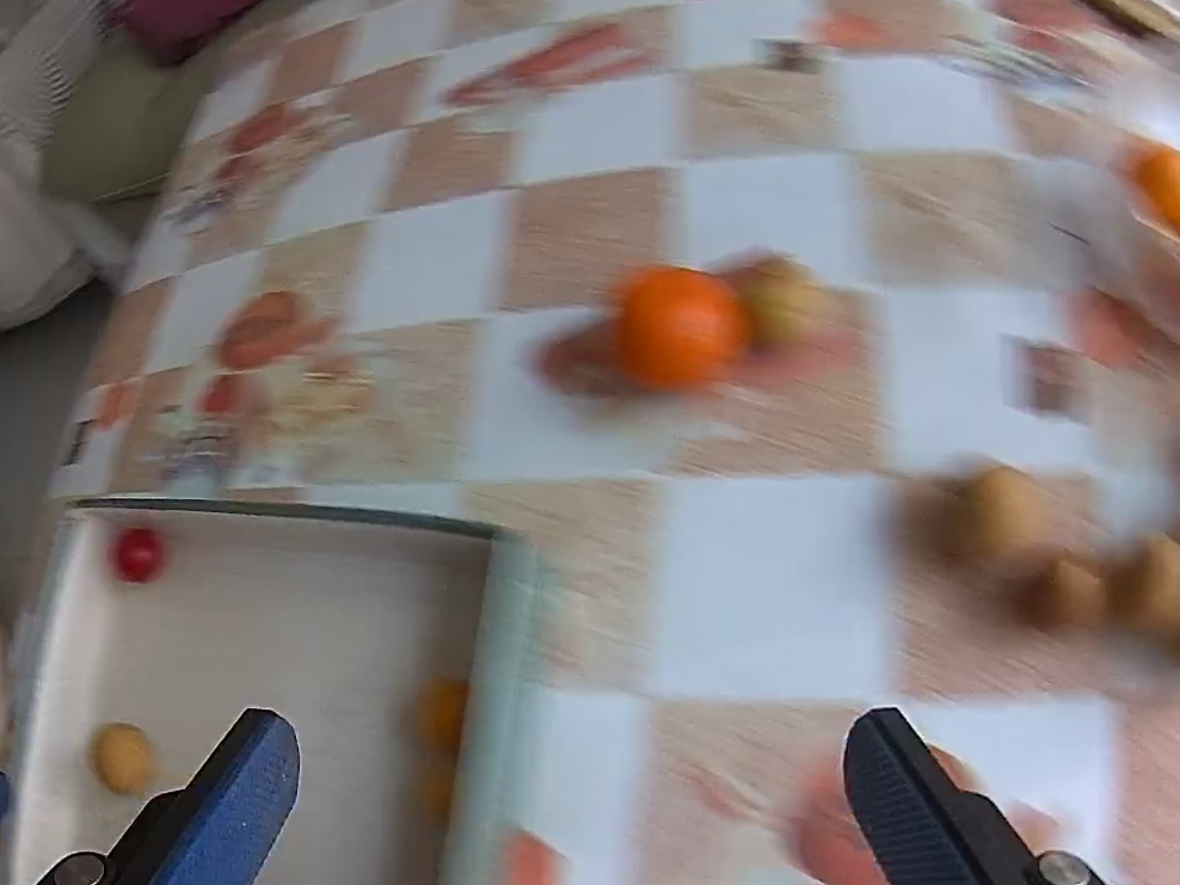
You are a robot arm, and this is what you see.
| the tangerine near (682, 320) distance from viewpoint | 19.3 centimeters. |
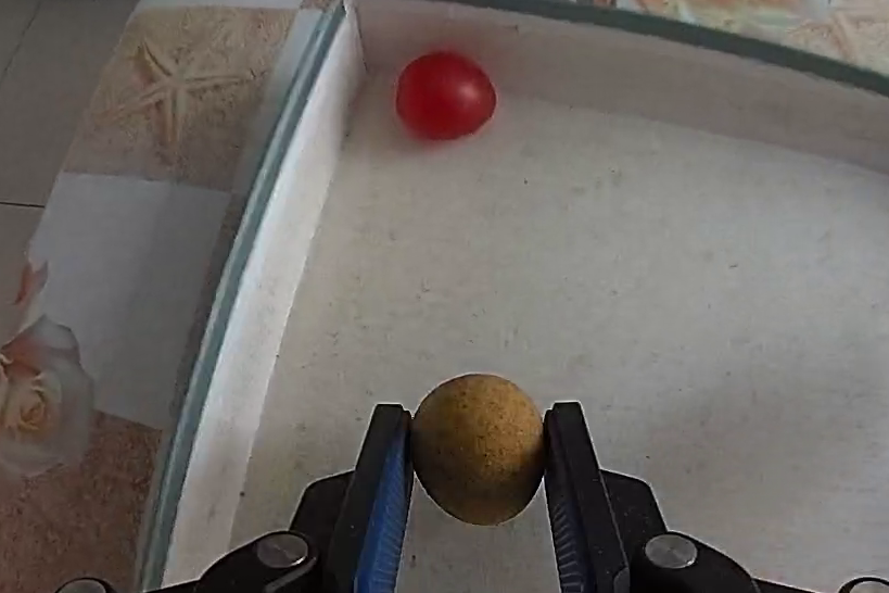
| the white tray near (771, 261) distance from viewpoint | 15.3 centimeters. |
